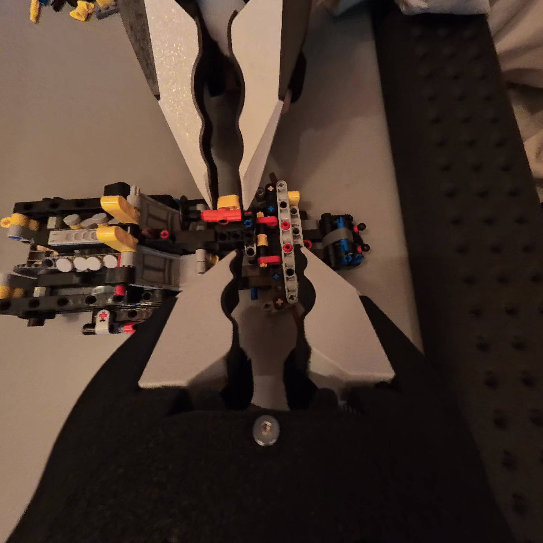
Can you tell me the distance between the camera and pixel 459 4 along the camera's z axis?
18.9 centimetres

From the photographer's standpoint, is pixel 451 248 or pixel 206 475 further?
pixel 451 248

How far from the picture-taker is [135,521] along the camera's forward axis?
3.8cm

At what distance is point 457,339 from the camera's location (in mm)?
148

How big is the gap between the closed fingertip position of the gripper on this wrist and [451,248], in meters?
0.126

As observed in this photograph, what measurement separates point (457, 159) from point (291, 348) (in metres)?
0.190

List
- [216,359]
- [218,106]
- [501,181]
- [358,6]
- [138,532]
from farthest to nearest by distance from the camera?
[358,6]
[218,106]
[501,181]
[216,359]
[138,532]

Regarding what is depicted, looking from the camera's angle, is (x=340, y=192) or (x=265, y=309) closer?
(x=265, y=309)

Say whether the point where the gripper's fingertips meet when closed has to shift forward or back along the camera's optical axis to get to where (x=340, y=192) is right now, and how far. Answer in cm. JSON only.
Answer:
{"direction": "forward", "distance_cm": 3.5}

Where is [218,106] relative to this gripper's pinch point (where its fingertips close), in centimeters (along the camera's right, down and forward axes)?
(-4.7, -13.1, 4.8)

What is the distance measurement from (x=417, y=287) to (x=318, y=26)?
26.6cm

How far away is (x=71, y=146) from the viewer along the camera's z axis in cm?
18.8

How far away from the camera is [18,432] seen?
14.4 cm

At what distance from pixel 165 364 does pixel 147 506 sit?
32mm

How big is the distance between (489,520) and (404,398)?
2.2 centimetres

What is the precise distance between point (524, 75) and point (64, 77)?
17.12 inches

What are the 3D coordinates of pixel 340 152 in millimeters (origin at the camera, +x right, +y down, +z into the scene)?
(59, -102, 195)

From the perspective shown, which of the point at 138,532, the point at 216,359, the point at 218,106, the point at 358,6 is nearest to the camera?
the point at 138,532

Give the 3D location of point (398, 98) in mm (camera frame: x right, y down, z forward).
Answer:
(108, -147, 193)

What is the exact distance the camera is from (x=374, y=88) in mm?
211

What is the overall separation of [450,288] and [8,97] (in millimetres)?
383

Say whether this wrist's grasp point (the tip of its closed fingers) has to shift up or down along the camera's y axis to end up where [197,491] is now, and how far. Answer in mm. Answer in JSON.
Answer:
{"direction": "down", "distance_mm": 54}

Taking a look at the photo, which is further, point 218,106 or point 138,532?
point 218,106

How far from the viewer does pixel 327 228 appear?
0.161 m

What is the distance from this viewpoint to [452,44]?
0.197 meters

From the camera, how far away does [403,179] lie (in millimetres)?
184

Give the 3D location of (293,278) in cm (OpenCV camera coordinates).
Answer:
(1.3, 0.4, 14.2)
